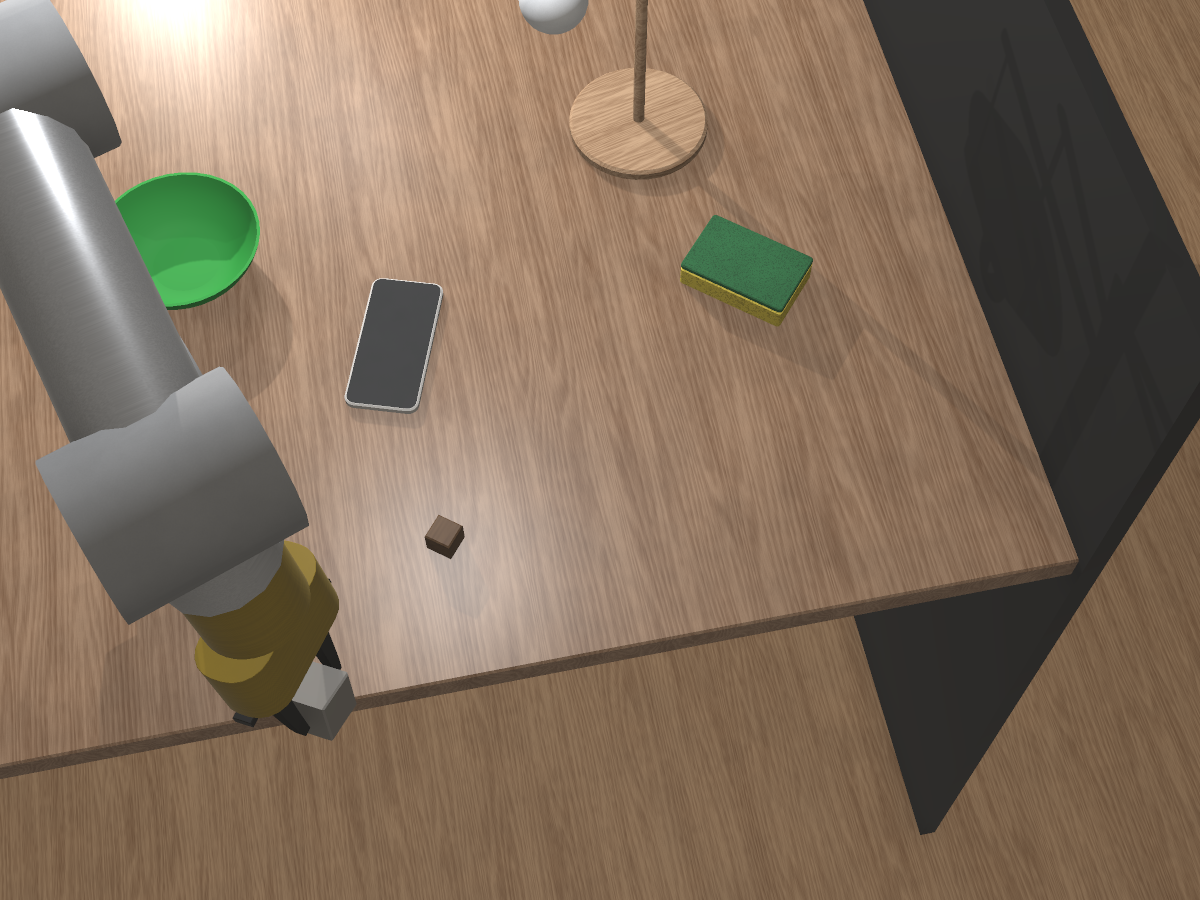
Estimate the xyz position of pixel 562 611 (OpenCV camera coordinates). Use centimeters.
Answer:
(-3.3, 14.0, 138.5)

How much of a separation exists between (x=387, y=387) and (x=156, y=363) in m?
0.608

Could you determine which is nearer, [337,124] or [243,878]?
[337,124]

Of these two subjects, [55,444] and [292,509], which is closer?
[292,509]

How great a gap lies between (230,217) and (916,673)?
39.96 inches

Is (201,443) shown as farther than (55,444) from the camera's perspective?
No

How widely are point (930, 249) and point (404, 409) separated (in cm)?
54.0

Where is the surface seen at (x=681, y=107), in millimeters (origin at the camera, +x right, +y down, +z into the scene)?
(84, -353, 1645)

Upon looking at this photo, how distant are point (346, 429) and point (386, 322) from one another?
0.117 m

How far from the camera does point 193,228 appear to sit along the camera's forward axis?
158.3 cm

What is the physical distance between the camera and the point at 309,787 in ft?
7.110

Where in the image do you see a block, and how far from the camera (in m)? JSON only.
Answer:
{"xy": [325, 700], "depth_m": 1.079}

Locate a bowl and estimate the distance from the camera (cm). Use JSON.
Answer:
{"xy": [191, 235], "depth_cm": 158.0}

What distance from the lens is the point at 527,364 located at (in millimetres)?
1509

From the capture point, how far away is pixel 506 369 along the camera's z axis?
4.943ft

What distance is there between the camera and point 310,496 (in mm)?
1441

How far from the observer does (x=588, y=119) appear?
1.638 metres

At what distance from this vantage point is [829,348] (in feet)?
4.976

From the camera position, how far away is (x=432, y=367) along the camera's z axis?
4.948 ft
